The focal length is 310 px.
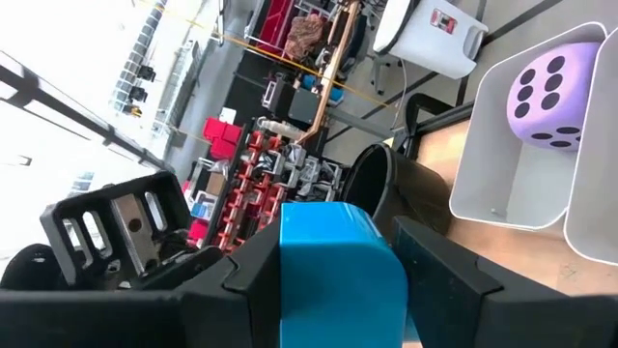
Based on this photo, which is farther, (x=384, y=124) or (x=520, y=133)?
(x=384, y=124)

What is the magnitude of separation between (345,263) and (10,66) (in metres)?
2.004

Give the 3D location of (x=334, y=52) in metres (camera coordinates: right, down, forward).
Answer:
(0.186, -0.941, 2.373)

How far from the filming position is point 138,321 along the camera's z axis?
1.37 inches

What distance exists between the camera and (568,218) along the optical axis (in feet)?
0.782

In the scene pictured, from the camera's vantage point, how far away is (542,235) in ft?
1.115

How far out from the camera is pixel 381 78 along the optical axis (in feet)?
11.285

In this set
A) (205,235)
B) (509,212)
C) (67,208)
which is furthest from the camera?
(205,235)

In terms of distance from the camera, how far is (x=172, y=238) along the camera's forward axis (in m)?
0.168

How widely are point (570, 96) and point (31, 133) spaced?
342.1cm

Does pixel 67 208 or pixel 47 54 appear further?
pixel 47 54

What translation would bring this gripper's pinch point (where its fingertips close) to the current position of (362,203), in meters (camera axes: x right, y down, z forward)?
(0.087, 0.033, 0.473)

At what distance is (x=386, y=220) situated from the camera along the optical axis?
0.430 metres

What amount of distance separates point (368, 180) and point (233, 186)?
1.717 meters

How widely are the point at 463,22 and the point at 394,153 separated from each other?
1.901m

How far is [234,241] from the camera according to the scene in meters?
2.194

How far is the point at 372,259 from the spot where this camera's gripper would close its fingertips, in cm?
2.7

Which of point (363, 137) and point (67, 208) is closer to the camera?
point (67, 208)

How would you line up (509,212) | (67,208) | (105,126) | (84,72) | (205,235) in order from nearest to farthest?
(67,208) → (509,212) → (205,235) → (105,126) → (84,72)

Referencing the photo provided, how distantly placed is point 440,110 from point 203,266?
24.50 inches

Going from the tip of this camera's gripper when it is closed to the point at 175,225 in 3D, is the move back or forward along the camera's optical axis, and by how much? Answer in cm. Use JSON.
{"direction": "forward", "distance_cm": 6.2}

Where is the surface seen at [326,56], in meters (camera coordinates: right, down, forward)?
(0.133, -0.957, 2.492)

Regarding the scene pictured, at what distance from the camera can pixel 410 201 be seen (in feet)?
1.424

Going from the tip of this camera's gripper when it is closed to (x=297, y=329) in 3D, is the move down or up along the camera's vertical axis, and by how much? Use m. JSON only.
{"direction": "down", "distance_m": 0.024}

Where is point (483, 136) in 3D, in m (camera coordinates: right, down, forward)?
(0.216, -0.049, 0.386)

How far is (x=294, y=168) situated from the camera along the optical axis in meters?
2.183
